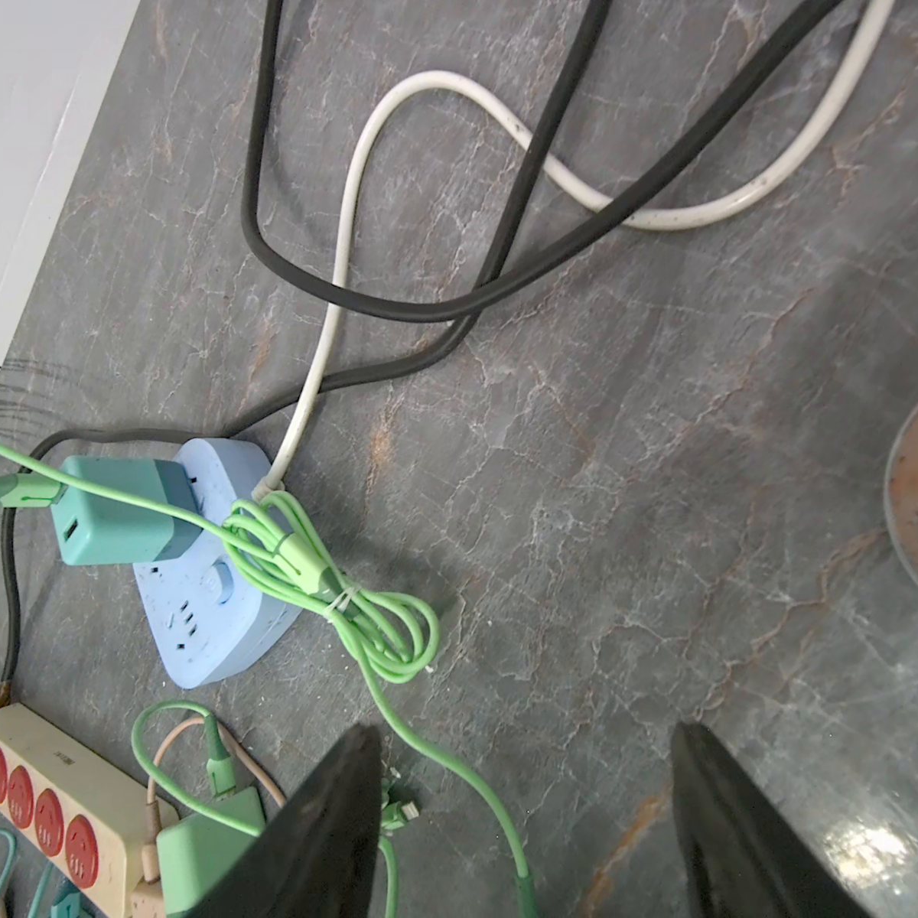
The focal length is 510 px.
A vertical line starts at the photo's centre and slides sideways. To reach a side edge without ever crossing the blue power strip at (217, 623), which way should it slide, right or left?
Answer:
right
Taking the gripper as zero, is the teal charger at (105, 530)'s sideways error toward the camera's left or right?
Answer:
left
Annotating this image, I draw a line starting at the gripper and ending at the blue power strip at (217, 623). Does it head left or right?
Answer:
left
